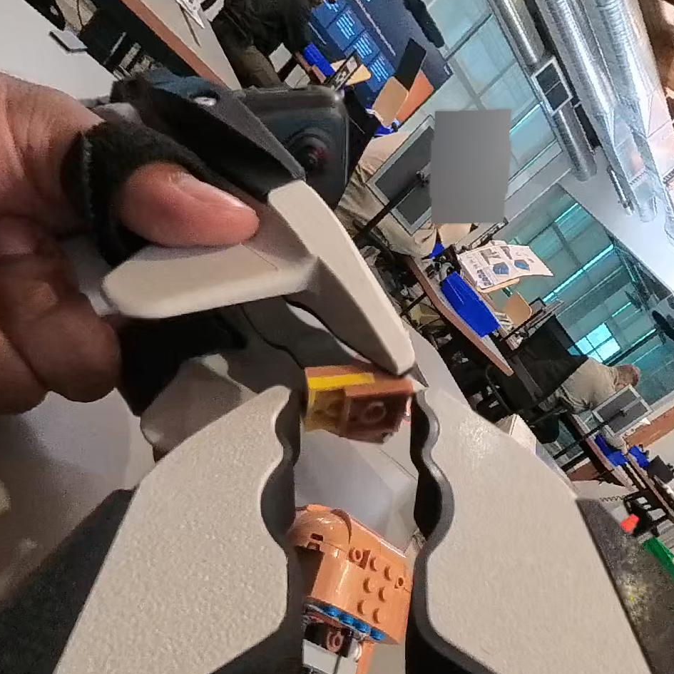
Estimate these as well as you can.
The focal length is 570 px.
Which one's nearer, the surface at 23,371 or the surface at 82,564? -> The surface at 82,564, by the look of it.
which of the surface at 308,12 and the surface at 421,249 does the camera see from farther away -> The surface at 308,12, by depth.
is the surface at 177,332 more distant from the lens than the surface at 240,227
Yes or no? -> yes
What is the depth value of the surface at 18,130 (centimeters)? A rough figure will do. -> 16 cm, roughly.
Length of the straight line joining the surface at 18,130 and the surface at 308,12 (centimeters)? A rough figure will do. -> Roughly 451 cm.
